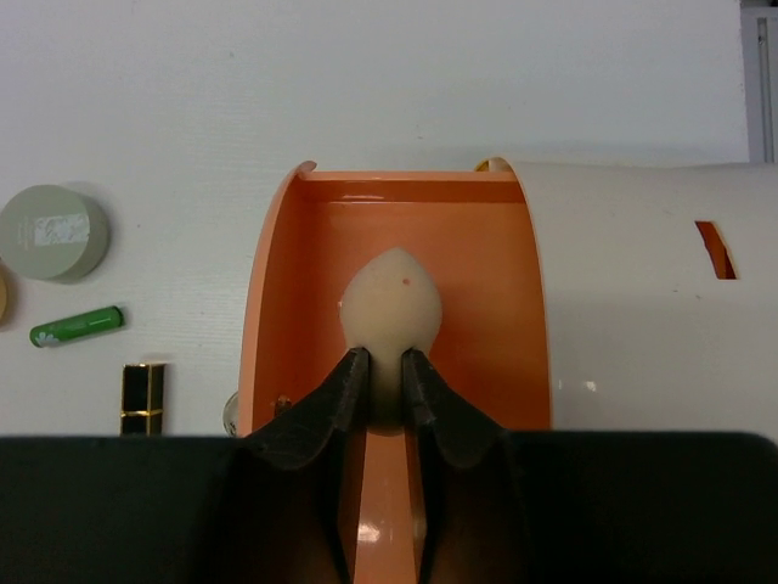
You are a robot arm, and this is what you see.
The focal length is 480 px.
- lateral delta fingertips to the open orange drawer located at 486,304
- 4.3 centimeters right.
- How distant is the pale sponge located at 392,292 from the gripper fingertips?
- Approx. 2.1 centimeters.
- The open orange drawer located at 486,304: still ahead of the fingertips after they advance 2 centimeters in the direction they face?
- Yes.
